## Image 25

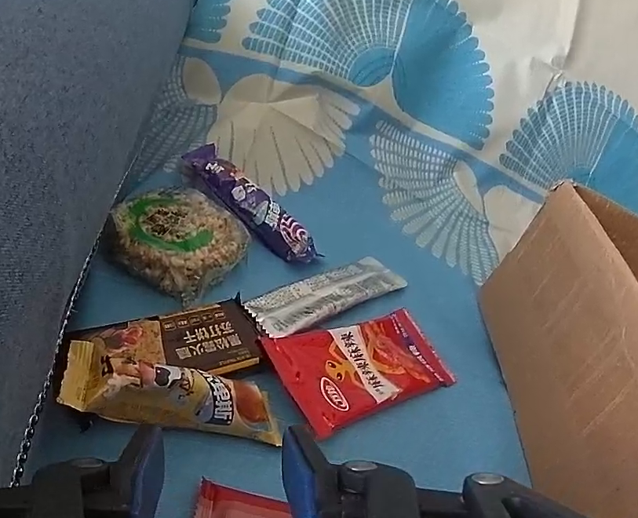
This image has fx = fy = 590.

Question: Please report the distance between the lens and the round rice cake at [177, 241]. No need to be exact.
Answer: about 0.35m

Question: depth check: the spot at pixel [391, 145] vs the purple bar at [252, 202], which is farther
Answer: the spot at pixel [391, 145]

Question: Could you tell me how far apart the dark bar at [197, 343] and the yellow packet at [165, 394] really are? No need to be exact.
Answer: about 0.06m

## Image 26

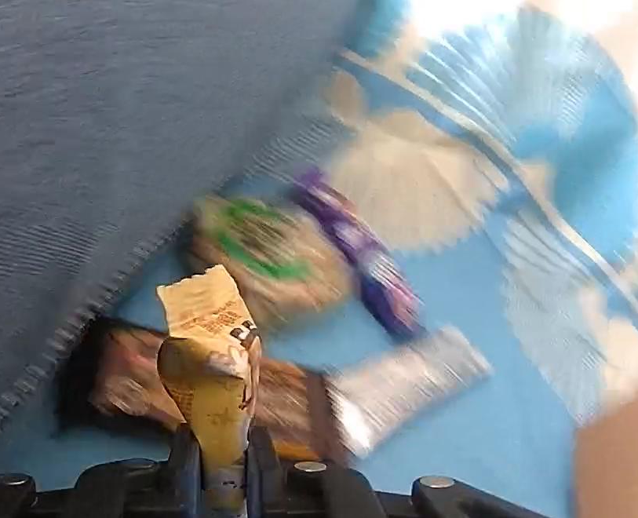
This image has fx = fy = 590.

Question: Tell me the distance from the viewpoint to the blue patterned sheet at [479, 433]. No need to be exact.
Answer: about 0.32m

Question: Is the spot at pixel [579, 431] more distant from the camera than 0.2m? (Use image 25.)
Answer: yes

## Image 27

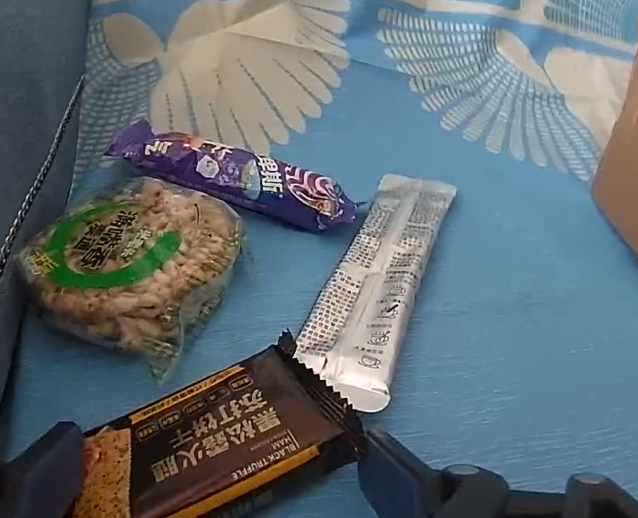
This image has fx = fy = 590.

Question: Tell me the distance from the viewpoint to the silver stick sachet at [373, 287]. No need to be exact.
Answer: about 0.22m

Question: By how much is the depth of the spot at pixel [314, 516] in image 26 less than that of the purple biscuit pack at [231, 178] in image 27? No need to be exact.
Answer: 0.16m

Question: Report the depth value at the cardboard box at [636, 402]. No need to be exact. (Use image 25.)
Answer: about 0.28m

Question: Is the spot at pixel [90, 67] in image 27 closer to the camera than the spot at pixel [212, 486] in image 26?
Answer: no

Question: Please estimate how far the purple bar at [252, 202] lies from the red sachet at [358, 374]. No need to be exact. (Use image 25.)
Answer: about 0.15m

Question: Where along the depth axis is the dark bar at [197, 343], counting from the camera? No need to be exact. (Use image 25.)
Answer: about 0.29m

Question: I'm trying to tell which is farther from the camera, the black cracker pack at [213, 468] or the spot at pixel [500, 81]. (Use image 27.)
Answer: the spot at pixel [500, 81]

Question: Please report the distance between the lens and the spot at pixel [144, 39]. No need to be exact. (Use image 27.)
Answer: about 0.34m

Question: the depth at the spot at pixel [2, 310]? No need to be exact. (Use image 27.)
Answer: about 0.18m

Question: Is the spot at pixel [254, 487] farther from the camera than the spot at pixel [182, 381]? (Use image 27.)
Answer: no

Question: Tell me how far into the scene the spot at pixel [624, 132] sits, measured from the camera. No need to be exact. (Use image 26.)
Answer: about 0.48m

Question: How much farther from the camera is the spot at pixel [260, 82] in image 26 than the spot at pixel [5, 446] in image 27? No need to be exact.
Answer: 0.05m

